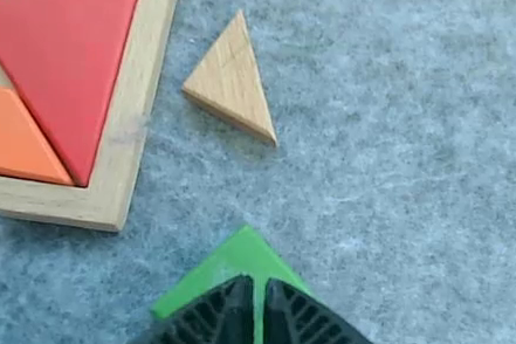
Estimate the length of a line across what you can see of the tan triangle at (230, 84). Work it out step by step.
Physical size ≈ 2.3 cm
Edge pixels: (187, 96), (259, 77)
Size in pixels = sqrt((259 - 187)^2 + (96 - 77)^2) = 74 px
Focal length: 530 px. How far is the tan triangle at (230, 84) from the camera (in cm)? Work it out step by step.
Distance = focal length * physical size / size in pixels = 530 * 2.3 / 74 = 16.5 cm
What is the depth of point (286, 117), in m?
0.168
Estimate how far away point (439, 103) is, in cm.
17.3
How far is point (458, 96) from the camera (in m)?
0.174
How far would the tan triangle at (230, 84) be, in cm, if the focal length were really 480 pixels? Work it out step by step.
Distance = focal length * physical size / size in pixels = 480 * 2.3 / 74 = 14.9 cm
